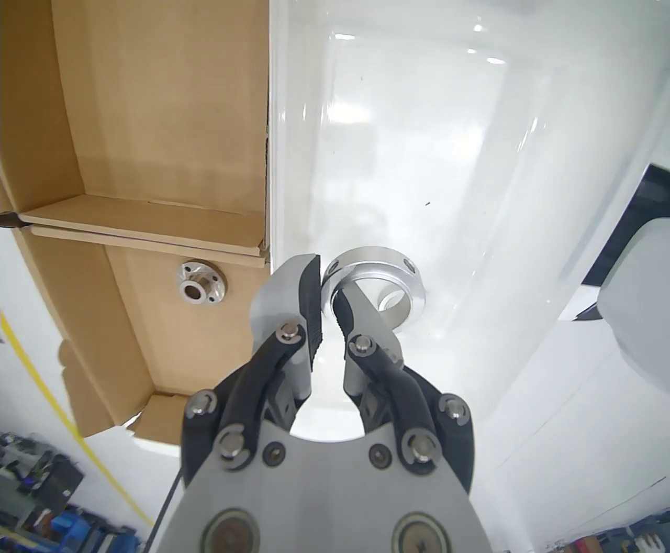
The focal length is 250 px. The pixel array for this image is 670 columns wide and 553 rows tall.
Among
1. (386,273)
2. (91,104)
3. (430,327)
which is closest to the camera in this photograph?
(386,273)

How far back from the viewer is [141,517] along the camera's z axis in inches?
119.43

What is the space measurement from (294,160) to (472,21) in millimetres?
160

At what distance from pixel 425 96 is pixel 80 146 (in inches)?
12.04

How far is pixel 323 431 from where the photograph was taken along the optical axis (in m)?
0.420

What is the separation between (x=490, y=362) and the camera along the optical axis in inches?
12.53

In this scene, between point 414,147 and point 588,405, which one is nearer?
point 414,147

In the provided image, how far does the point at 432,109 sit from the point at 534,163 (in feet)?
0.331

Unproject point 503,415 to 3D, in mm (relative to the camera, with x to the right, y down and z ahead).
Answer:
(1044, 793, 1411)

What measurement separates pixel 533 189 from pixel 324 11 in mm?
218

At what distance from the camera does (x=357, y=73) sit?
179mm

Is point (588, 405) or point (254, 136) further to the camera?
point (588, 405)

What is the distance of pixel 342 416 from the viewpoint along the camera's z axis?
15.51 inches

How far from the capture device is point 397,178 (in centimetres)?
21.5

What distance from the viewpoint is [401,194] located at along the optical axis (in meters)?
0.221

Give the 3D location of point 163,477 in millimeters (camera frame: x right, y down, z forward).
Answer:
(-1581, 1915, 2276)

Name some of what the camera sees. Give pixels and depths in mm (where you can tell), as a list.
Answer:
- brown cardboard box (158, 103): 196 mm
- silver metal collar ring (377, 258)
- silver flanged hub (198, 283): 256 mm
- clear plastic tray (418, 130)

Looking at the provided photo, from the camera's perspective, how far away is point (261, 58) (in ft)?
0.579
